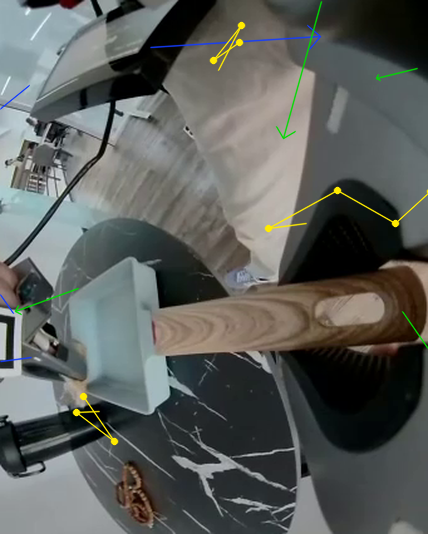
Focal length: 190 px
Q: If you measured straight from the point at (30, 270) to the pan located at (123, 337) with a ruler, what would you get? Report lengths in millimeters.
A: Approximately 155 millimetres
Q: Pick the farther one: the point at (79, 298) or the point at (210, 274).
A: The point at (79, 298)
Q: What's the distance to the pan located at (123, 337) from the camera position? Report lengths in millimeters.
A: Approximately 227 millimetres
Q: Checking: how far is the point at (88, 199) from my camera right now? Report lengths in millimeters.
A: Approximately 2167 millimetres
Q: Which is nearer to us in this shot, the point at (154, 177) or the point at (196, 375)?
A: The point at (196, 375)
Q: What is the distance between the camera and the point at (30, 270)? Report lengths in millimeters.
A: Approximately 177 millimetres
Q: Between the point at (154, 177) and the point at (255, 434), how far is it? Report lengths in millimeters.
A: Approximately 1655 millimetres
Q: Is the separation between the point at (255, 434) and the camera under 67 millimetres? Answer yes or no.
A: No
